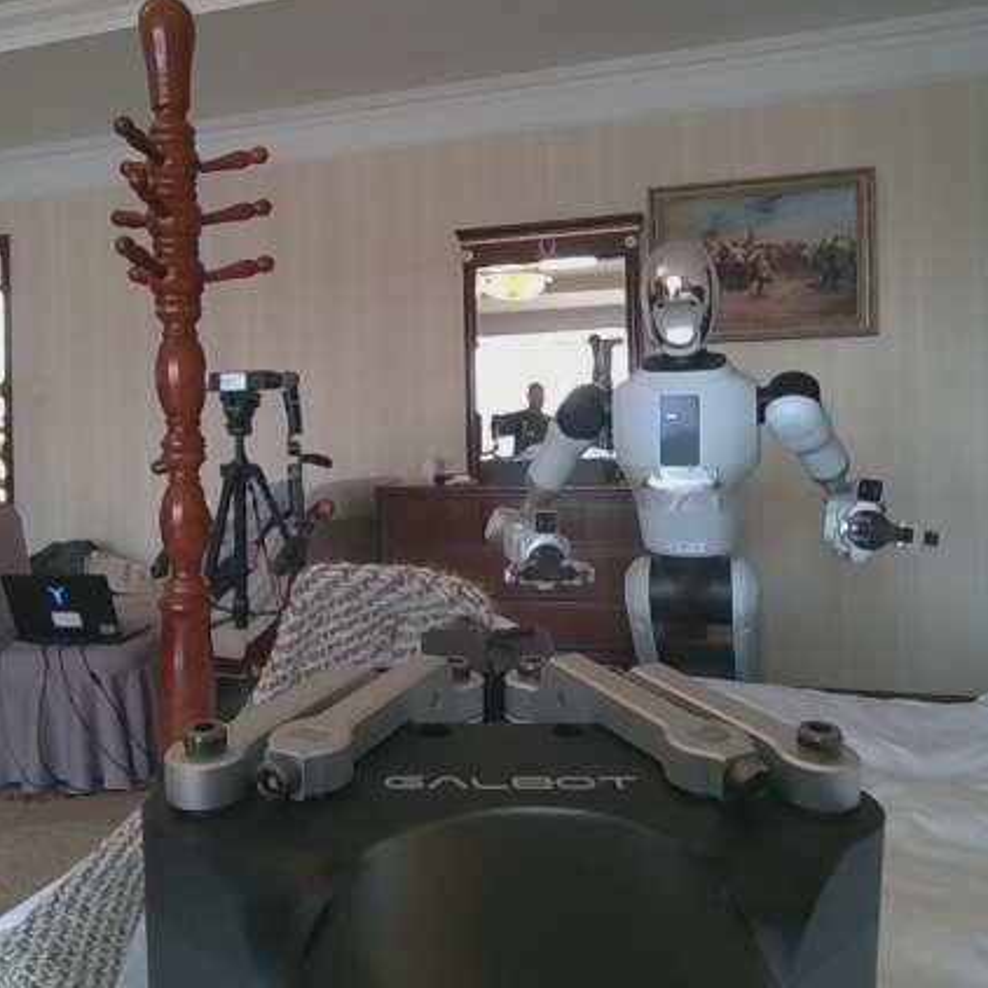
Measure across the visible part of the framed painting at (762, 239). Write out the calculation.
True size ≈ 59.3 cm
Endpoints: (760, 178), (767, 337)
Apparent size = √((767 − 760)² + (337 − 178)²) = 159 px
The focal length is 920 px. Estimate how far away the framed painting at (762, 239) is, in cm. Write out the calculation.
Depth = focal length × true size ÷ apparent size = 920 × 59.3 ÷ 159 = 343.1 cm
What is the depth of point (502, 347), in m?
3.69
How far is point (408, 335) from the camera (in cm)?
386.6
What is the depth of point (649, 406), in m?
1.79
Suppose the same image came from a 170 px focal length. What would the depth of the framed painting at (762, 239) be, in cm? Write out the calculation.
Depth = focal length × true size ÷ apparent size = 170 × 59.3 ÷ 159 = 63.4 cm
